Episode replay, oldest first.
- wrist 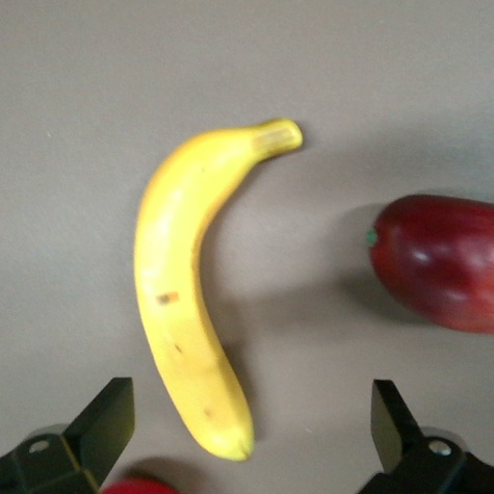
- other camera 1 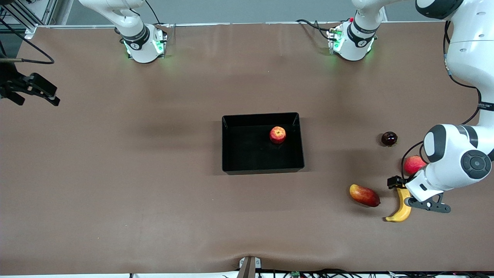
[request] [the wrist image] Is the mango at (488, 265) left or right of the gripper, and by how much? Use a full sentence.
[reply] Relative to the jaws, the side-to-side position of the mango at (488, 265) is 4.0 inches to the right.
